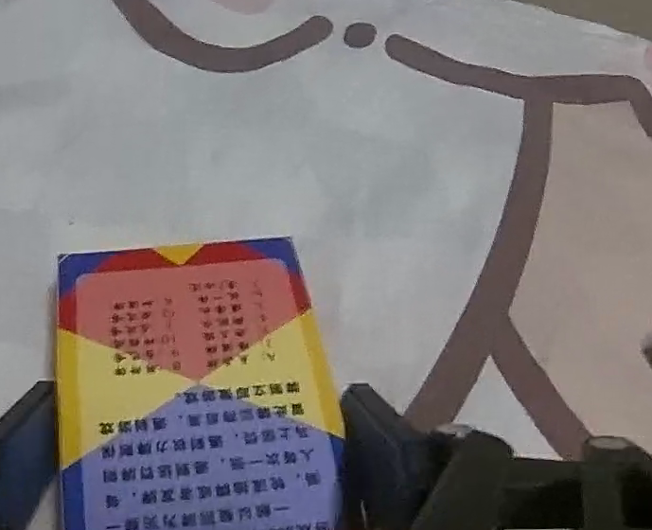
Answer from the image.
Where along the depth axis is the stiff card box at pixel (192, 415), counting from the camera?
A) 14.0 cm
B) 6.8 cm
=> A
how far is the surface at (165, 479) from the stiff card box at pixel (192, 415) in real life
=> 1.5 cm
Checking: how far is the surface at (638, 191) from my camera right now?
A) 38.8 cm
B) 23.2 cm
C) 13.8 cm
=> B
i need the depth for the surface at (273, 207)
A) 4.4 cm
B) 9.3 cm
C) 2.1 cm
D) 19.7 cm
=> D
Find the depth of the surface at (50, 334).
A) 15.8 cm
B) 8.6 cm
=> A
